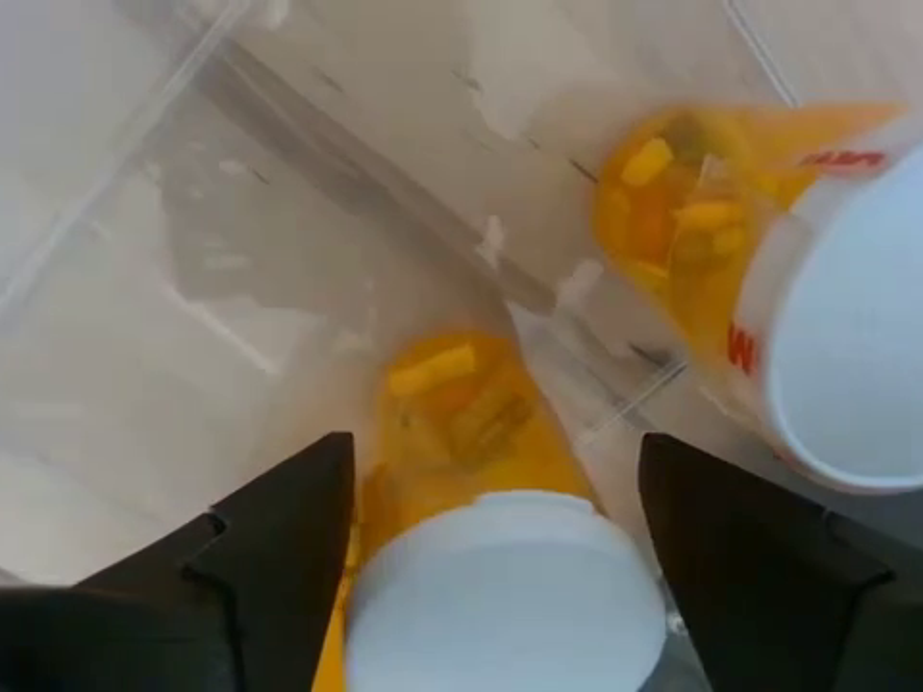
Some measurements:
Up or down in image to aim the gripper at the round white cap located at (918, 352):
up
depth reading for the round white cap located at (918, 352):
7.0cm
